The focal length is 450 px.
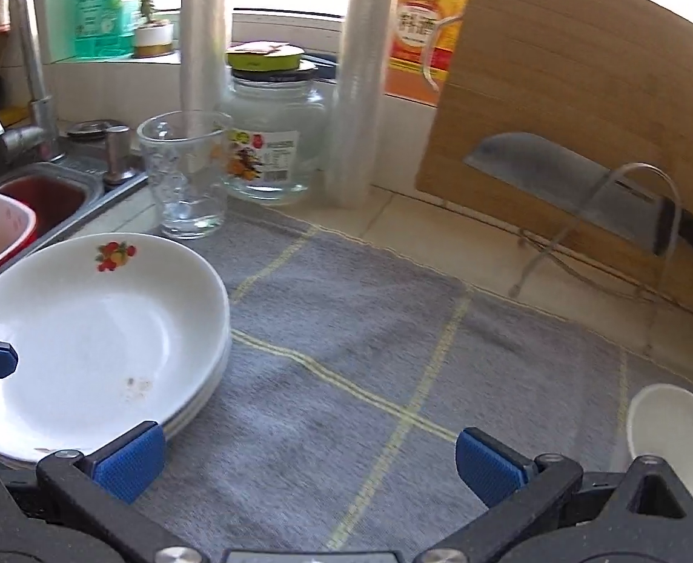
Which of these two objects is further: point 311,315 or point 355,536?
point 311,315

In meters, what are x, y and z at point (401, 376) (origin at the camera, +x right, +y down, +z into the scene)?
(0.036, 0.061, 0.290)

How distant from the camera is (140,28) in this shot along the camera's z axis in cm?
52.9

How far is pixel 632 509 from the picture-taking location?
6.3 centimetres

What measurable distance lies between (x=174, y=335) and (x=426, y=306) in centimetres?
18.6

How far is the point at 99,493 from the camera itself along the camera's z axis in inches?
2.59

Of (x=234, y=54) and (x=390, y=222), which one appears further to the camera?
(x=390, y=222)

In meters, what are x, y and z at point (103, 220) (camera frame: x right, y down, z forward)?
(-0.236, -0.064, 0.396)

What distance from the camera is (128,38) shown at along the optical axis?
564 millimetres

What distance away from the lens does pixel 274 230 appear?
40.5 cm

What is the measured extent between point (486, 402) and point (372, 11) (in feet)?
1.07

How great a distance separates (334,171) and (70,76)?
0.51 metres

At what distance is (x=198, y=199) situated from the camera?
35.7 cm

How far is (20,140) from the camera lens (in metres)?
0.46

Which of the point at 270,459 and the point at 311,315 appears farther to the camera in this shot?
the point at 311,315

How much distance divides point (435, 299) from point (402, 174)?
0.19m

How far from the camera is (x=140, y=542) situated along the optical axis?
0.172 ft
